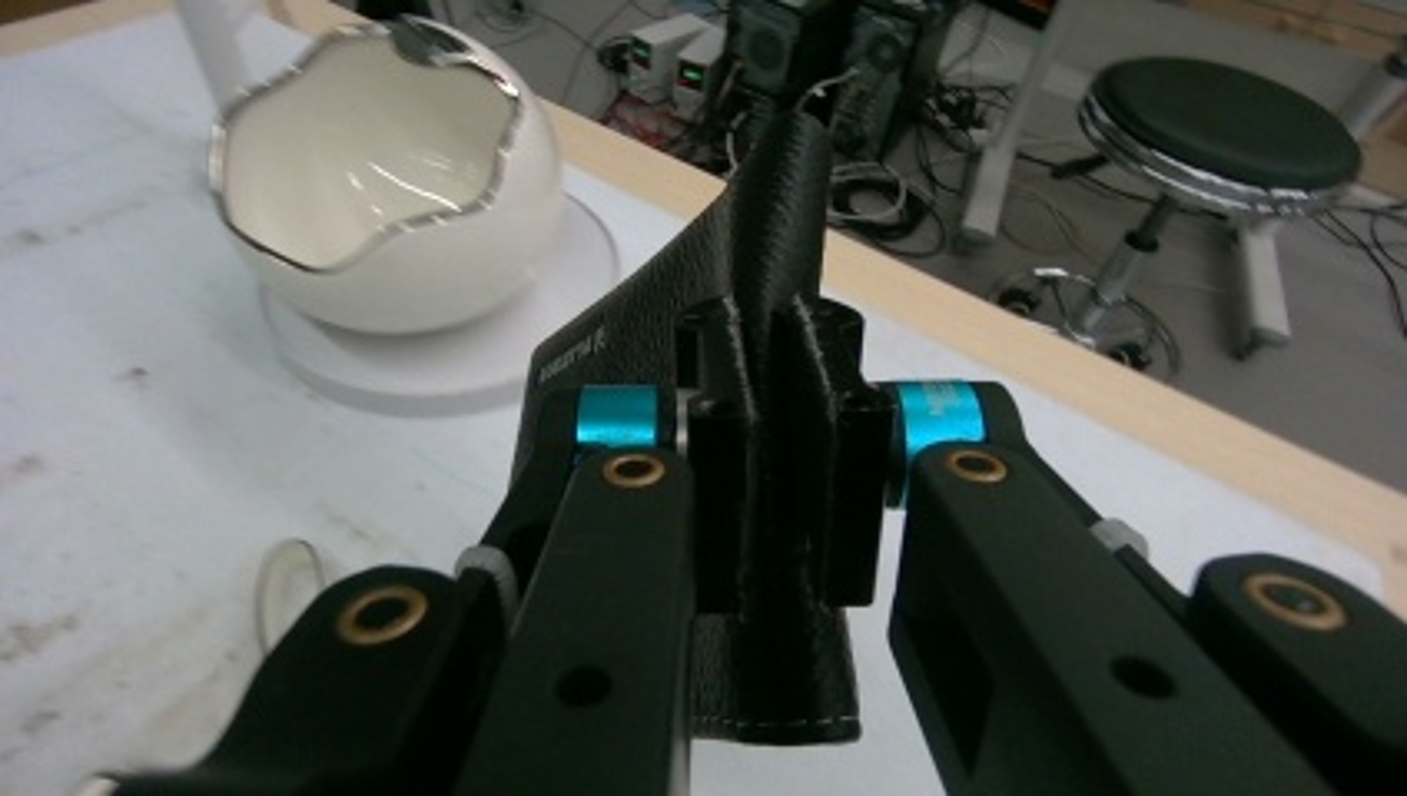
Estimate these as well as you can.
> Could you tell me whether the bowl would fit into a gap 90 millimetres wide? Reply YES or NO.
NO
> Tell me the distance between the bowl at (383, 184) and the wallet at (781, 250). Reply in plain English.
Measured point to point, the bowl and the wallet are 241 millimetres apart.
> Along the viewing direction, how far away is the bowl? Reply in plain English.
From where the picture was taken, the bowl is about 313 millimetres away.
